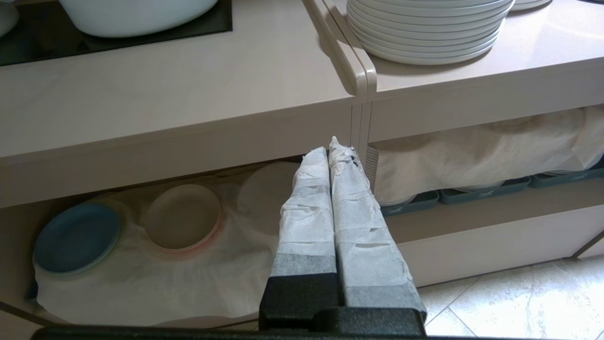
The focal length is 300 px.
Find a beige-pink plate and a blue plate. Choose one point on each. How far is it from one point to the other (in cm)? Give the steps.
Beige-pink plate: pixel (181, 217), depth ≈ 80.1 cm
Blue plate: pixel (76, 239), depth ≈ 77.8 cm
Offset in the image plane ≈ 27.3 cm
Depth offset = 80.1 − 77.8 = 2.3 cm
Distance = √(offset in the image plane² + depth offset²) = √(27.3² + 2.3²) = 27.4 cm
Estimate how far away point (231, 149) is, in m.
0.443
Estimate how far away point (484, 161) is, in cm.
71.6
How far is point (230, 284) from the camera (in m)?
0.760
